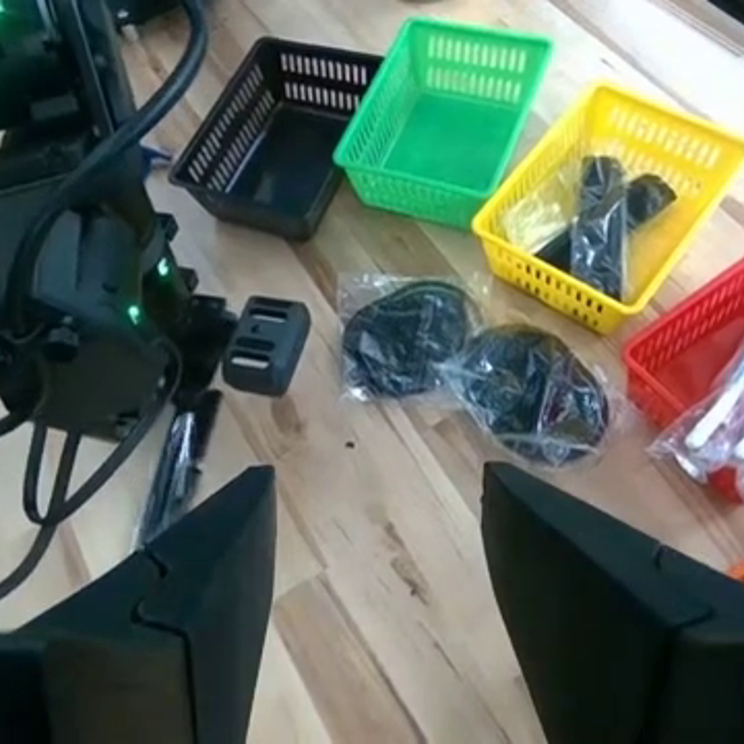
1. sideways move needed to align with the yellow basket at (x=672, y=145), in metres?
0.222 to the right
2. does the gripper need to shift left to line up with the red basket at (x=680, y=350)
Yes or no?
no
3. What's the forward offset of the red basket at (x=680, y=350) from the fingertips along the tool axis, in metres?
0.299
4. If the hand keeps moving straight where it points, how far until the fingertips are level with the yellow basket at (x=672, y=145), in metres?
0.376
5. Which vertical way does the arm shift, in its camera's picture, to aim straight at the yellow basket at (x=672, y=145)?
up
